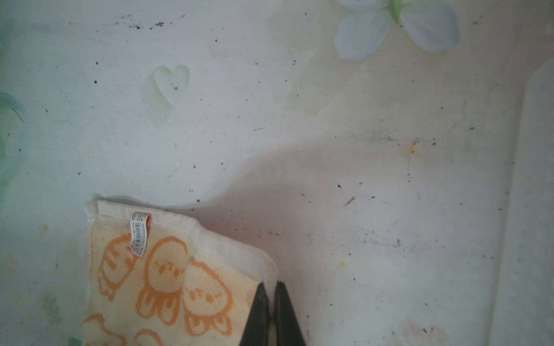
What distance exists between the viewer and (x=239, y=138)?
168mm

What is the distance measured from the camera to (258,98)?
0.538 ft

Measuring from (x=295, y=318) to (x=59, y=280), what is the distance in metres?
0.27

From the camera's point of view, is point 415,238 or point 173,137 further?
point 173,137

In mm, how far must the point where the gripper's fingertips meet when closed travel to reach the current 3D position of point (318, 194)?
89

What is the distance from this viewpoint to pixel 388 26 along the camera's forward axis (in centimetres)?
14.7

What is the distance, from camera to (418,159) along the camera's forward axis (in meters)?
0.15

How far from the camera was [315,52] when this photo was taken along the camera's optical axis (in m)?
0.15

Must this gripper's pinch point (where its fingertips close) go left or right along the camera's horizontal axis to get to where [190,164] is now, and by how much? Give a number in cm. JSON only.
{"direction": "left", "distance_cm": 7.3}

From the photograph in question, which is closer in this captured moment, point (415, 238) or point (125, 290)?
point (415, 238)

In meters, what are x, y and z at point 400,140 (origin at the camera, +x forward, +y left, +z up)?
(0.152, -0.100, 0.031)

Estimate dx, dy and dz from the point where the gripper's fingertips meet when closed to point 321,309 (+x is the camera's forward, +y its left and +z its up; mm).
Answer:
(76, -44, -53)

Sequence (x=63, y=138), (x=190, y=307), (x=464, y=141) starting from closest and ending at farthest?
(x=464, y=141)
(x=190, y=307)
(x=63, y=138)

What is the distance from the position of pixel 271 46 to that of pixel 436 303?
9.35 inches

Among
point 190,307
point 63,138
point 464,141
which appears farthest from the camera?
point 63,138

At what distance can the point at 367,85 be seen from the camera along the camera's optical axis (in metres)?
0.15

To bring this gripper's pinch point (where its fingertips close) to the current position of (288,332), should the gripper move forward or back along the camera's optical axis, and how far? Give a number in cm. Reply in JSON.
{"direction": "back", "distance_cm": 3.0}

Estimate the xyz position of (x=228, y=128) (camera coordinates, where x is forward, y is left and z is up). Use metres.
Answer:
(0.169, 0.038, 0.044)

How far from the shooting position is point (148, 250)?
18.2 cm

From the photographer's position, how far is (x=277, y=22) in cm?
15.7

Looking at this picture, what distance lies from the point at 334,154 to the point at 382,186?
45 mm

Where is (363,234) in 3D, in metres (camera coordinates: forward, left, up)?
(0.161, -0.075, -0.040)

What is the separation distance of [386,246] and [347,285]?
0.04 meters

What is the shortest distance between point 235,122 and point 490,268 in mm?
229

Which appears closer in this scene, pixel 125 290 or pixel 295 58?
pixel 295 58

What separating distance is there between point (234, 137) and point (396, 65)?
0.14 m

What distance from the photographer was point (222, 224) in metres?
0.18
